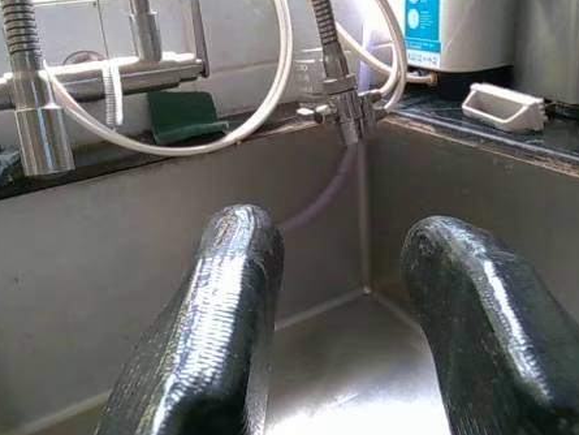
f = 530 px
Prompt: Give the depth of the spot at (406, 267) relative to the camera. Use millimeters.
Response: 105 mm

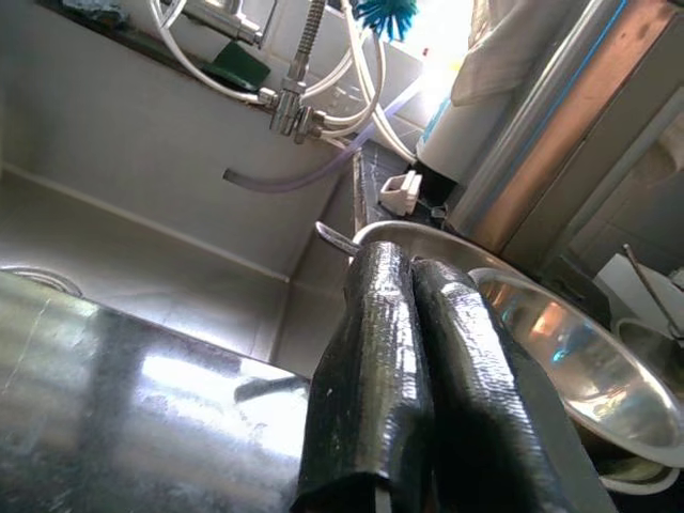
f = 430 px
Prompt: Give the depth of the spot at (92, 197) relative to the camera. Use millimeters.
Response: 608 mm

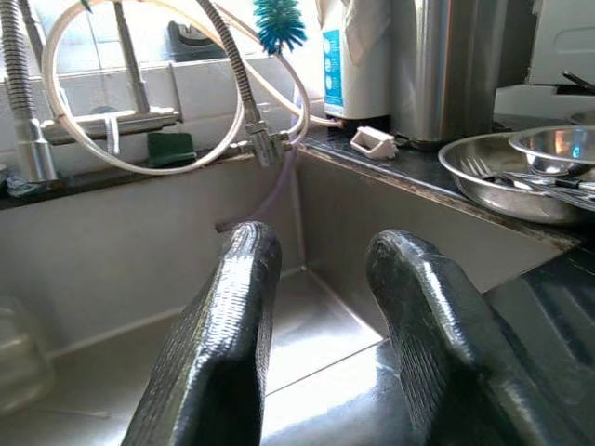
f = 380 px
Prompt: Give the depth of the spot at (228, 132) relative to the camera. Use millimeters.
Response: 595 mm

